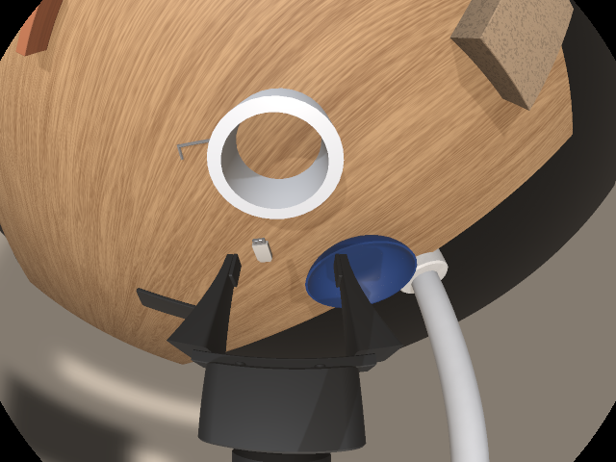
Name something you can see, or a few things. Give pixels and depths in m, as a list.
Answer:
- phone [165, 303]: 0.360 m
- plug [262, 249]: 0.262 m
- hex key [190, 143]: 0.169 m
- bowl [368, 267]: 0.305 m

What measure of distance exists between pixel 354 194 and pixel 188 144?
6.80 inches

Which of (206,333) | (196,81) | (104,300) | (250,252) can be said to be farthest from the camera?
(104,300)

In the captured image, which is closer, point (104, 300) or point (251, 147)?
point (251, 147)

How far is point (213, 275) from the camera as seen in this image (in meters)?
0.31

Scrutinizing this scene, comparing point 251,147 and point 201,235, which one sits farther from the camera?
point 201,235

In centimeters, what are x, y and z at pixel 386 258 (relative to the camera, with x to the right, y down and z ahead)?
(11.0, 3.8, 29.1)

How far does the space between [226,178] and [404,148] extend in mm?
163

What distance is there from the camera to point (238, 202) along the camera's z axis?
0.17m

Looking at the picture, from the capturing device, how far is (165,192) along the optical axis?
0.20 metres

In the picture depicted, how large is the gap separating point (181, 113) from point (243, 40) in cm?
8.2

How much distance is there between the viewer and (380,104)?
0.16 meters

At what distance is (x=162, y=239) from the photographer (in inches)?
9.89

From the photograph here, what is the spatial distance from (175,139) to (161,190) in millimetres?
66

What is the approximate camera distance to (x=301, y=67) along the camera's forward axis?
0.14 metres

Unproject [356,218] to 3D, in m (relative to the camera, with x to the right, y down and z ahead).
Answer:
(0.056, -0.014, 0.247)

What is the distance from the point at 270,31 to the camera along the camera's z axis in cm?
11.4

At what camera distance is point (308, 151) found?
0.618 feet
